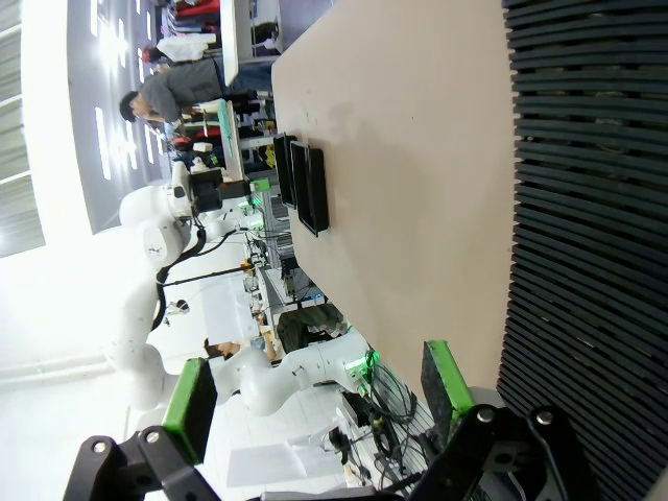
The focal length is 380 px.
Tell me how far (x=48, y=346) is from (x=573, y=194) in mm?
5301

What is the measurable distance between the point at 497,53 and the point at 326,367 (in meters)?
0.94

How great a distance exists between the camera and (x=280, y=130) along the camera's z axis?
101.0cm

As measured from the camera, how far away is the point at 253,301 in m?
2.82

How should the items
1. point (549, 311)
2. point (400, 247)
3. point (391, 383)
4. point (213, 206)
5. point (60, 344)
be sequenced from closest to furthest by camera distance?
point (549, 311)
point (400, 247)
point (213, 206)
point (391, 383)
point (60, 344)

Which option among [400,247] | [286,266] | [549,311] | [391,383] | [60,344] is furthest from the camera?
[60,344]

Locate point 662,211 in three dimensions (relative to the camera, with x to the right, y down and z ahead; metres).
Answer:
(0.173, -0.025, 0.145)

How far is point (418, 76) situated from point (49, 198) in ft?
14.48

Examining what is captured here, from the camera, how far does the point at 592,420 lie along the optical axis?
0.21m

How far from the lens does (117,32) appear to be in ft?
14.61

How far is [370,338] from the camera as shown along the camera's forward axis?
0.67 m

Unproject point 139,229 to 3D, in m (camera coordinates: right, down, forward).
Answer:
(-0.415, -0.061, 0.721)

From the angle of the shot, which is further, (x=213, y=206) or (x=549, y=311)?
(x=213, y=206)

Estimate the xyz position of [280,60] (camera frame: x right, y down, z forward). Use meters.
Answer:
(-0.142, -0.504, 0.864)

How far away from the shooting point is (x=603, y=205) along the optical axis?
0.605 feet

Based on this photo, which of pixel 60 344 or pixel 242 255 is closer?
pixel 242 255

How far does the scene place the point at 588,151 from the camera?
0.19 m

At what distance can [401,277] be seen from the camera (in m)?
0.51

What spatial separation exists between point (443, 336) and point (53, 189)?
14.461 ft

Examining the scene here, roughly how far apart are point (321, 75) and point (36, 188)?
13.768ft

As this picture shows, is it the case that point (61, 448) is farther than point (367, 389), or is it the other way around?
point (61, 448)

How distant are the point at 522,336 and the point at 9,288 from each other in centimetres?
511.9

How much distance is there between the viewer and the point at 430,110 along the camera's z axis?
0.36m
